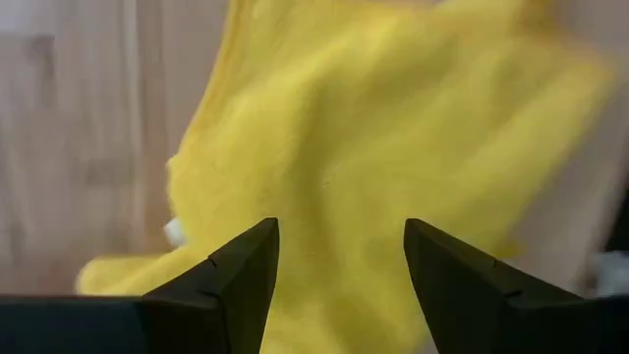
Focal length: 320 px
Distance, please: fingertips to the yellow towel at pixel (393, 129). 0.064 meters in a straight line.
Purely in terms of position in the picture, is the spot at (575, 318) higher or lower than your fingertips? In the picture, the spot at (575, 318) appears lower than the fingertips.
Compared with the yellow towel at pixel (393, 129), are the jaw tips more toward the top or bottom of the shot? The jaw tips are closer to the bottom edge than the yellow towel at pixel (393, 129).
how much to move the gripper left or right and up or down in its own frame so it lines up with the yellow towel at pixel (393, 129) It's 0.026 meters to the right and 0.027 meters up.
